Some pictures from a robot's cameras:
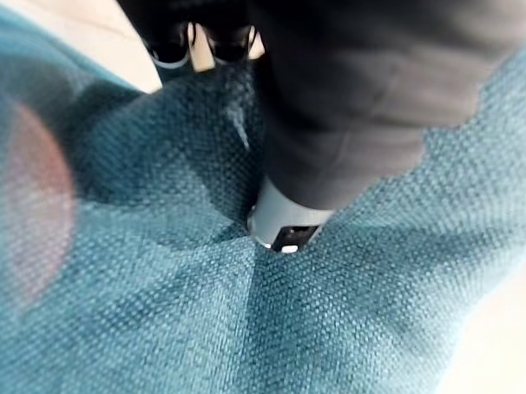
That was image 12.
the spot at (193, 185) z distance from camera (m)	0.094
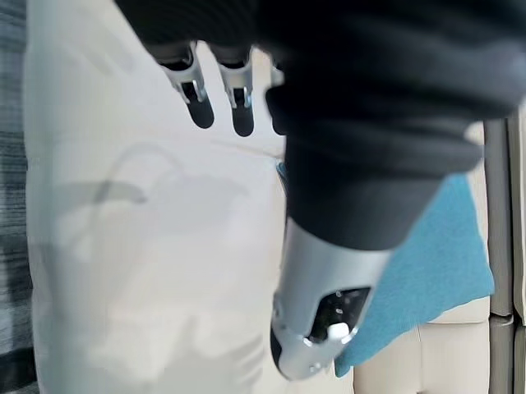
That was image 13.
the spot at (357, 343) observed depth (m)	0.467
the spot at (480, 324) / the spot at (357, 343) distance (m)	0.499
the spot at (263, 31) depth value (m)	0.056
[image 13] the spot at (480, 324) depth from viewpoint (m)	0.715
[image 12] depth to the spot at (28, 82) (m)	0.092
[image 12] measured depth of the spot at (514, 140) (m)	0.073
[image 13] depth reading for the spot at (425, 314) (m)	0.494
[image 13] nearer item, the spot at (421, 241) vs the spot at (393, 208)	spot at (393, 208)
